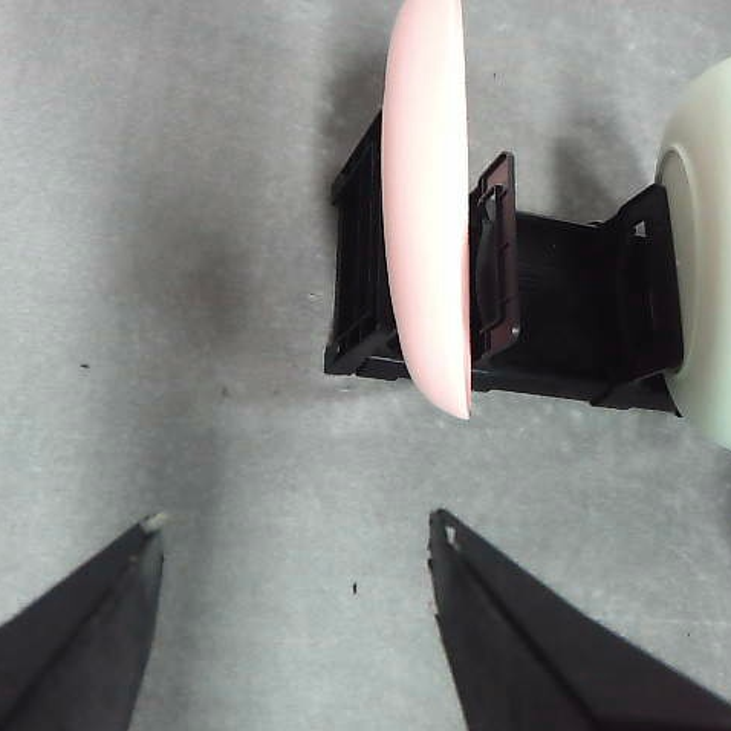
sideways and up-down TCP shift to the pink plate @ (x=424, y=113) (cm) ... right: 4, then up: 7
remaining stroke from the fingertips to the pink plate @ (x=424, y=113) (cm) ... 15
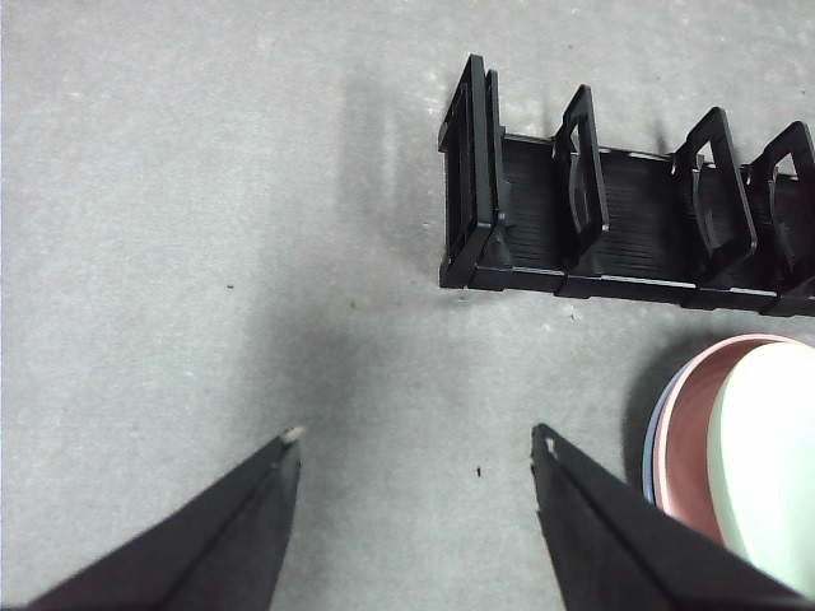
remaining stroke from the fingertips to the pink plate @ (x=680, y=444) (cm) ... 19
